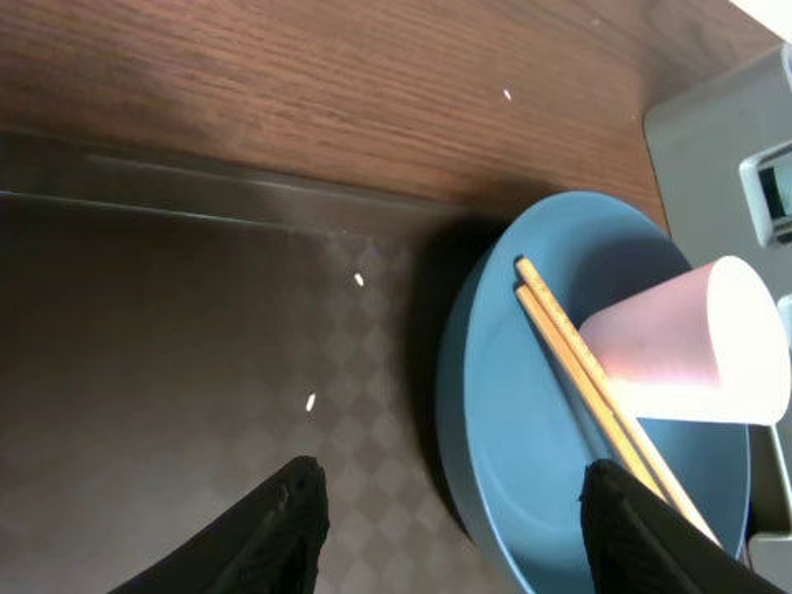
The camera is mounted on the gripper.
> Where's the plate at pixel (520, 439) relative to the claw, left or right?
Right.
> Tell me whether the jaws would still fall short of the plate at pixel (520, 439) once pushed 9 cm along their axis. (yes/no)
Yes.
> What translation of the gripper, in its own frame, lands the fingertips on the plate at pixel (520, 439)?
Right 3.3 cm, down 10.3 cm, forward 13.1 cm.
